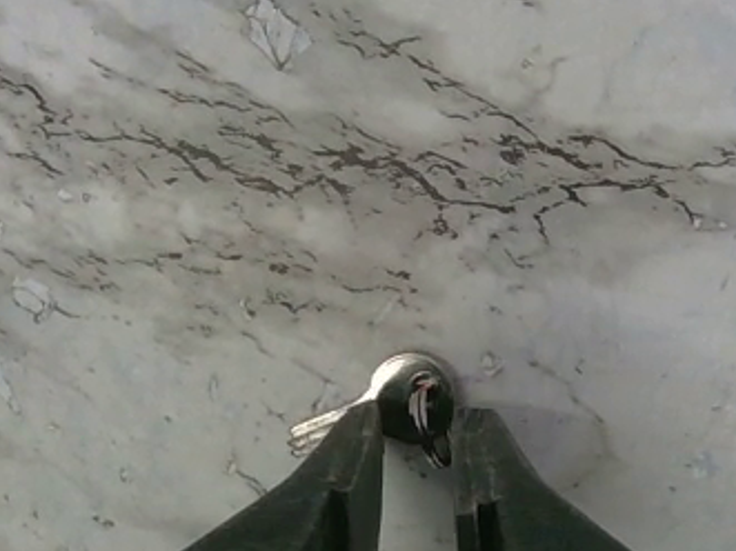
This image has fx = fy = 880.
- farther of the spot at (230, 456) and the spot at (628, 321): the spot at (230, 456)
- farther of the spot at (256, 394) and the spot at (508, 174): the spot at (256, 394)
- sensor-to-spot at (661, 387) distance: 0.14 m
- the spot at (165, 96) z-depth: 0.15 m
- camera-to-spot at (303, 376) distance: 0.16 m
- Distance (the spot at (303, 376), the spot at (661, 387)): 0.06 m
